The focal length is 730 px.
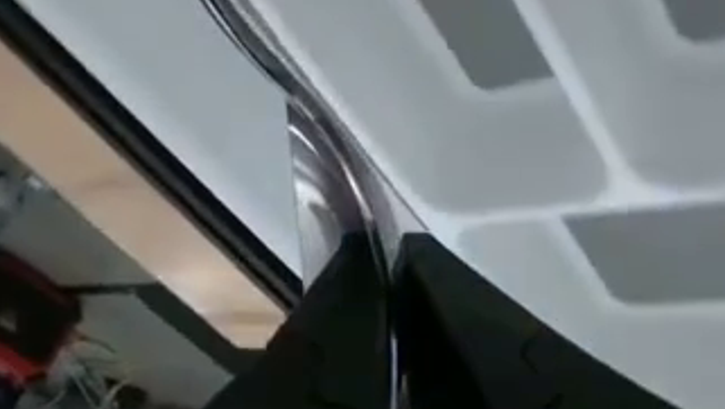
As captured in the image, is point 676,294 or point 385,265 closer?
point 385,265

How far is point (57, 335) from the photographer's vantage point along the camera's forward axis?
2.813m

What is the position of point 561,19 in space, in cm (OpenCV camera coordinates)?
(4.5, -4.2, 16.6)

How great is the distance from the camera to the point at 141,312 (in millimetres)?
2793

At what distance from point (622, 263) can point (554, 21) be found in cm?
12.6

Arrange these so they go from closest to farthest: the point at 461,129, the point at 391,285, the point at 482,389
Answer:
1. the point at 482,389
2. the point at 391,285
3. the point at 461,129

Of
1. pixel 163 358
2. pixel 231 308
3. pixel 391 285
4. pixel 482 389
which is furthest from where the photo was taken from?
pixel 163 358

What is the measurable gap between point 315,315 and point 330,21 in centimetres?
11.3

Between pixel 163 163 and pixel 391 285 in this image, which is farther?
pixel 163 163

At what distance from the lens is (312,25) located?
0.577 feet

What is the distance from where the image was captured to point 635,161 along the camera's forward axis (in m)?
0.184

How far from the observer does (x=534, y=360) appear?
0.071 metres

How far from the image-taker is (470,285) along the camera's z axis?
8.8cm

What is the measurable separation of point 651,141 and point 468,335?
4.87 inches

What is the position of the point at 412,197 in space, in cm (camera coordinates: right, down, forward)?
(1.3, -0.2, 20.8)

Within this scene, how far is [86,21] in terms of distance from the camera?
0.187 m

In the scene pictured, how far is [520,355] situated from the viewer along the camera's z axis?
72mm

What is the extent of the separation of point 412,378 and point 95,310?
308.4 cm

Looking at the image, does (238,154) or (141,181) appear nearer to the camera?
(238,154)

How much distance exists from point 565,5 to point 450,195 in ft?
0.210

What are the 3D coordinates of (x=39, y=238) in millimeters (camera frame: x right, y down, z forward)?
(-1185, 125, 2616)

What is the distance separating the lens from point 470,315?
3.16 inches

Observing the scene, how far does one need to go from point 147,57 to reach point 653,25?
0.128 metres
